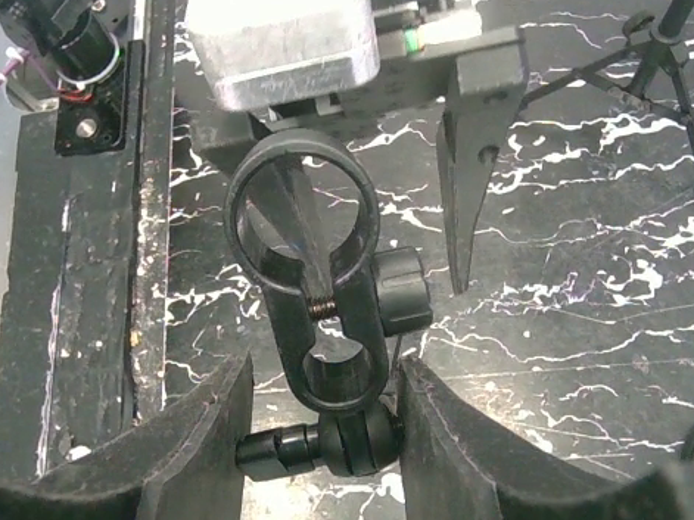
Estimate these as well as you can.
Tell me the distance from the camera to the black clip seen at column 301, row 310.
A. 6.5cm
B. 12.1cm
B
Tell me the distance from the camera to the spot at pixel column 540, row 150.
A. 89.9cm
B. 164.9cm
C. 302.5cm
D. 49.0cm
D
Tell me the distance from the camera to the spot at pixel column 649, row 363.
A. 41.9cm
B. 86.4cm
A
